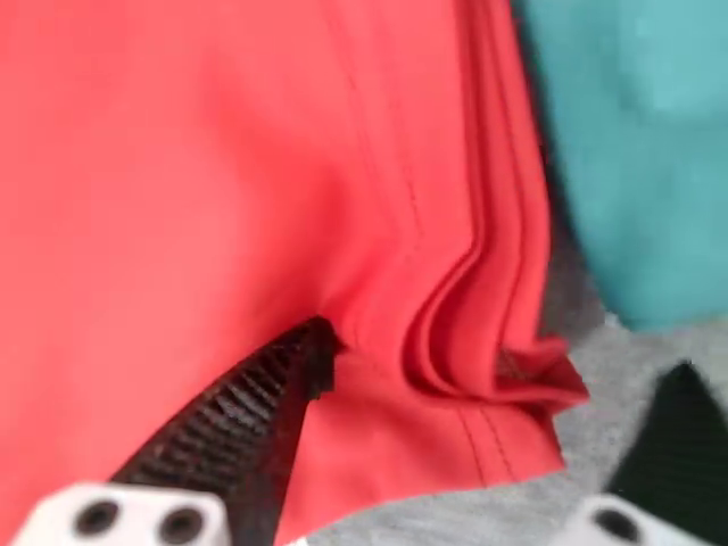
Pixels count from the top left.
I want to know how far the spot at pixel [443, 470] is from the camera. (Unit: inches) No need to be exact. 5 in
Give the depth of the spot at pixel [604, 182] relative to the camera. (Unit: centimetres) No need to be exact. 9 cm
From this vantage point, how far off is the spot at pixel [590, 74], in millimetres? 81 mm
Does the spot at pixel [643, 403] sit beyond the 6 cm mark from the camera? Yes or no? yes
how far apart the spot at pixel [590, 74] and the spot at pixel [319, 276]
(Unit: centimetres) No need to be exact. 7 cm
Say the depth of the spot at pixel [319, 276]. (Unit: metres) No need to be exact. 0.12 m
